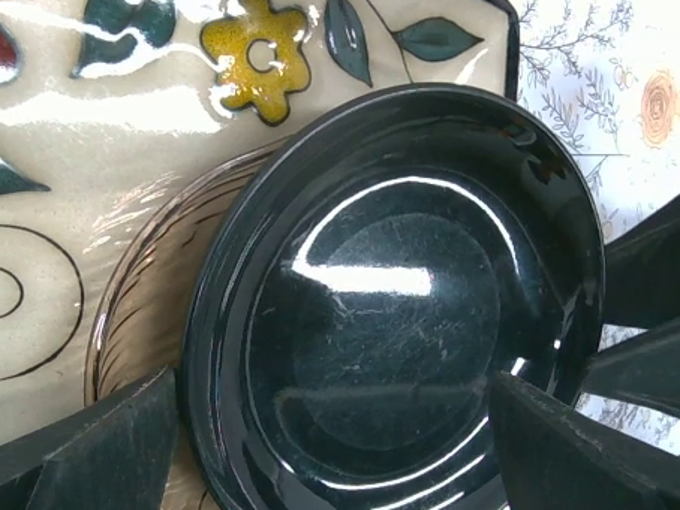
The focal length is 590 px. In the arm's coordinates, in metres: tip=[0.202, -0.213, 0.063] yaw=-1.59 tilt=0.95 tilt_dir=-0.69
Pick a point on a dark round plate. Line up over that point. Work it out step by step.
Dark round plate: pixel (408, 256)
Going straight down, the gripper lands at: (282, 367)
Gap right in the picture ≈ 0.043 m
Gap up in the picture ≈ 0.030 m
Picture right, in the arm's axes = (cos(yaw), sin(yaw)) = (cos(-1.59), sin(-1.59)) = (-0.019, -1.000)
Picture up, in the arm's axes = (-sin(yaw), cos(yaw)) = (1.000, -0.019)
Move = gap right × picture right + gap up × picture up = 0.043 × (-0.019, -1.000) + 0.030 × (1.000, -0.019) = (0.029, -0.044) m
Target = tip + move = (0.202, -0.213) + (0.029, -0.044) = (0.231, -0.257) m
Length of the move = √(0.029² + (-0.044)²) = 0.053 m
Lined up to begin with (within 0.02 m)? 0.053 ≥ 0.02, so no
